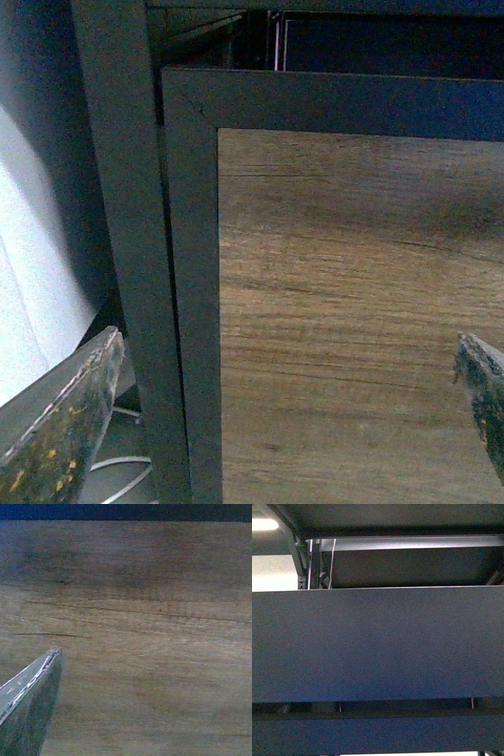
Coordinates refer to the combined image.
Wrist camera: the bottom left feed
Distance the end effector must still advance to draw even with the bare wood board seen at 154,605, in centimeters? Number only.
11.0
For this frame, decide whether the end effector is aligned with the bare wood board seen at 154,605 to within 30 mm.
No.
